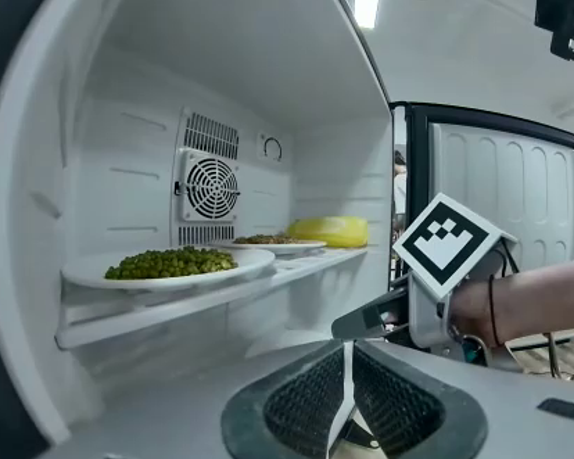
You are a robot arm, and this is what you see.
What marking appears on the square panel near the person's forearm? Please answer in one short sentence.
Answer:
It bears a pixelated black-and-white pattern with a black border.
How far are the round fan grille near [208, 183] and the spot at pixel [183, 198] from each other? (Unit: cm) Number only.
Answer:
3.9
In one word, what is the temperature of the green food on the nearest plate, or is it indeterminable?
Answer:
Indeterminable
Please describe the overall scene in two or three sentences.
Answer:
The photo looks into an open, light-coloured refrigerator whose shelf holds two white plates of food and a yellow object. A dark gripper is visible at the bottom of the view. On the right are a person's forearm, a device bearing a black-and-white square marker, and the open door.
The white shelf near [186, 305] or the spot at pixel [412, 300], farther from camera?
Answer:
spot at pixel [412, 300]
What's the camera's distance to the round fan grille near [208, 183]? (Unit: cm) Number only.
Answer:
28.3
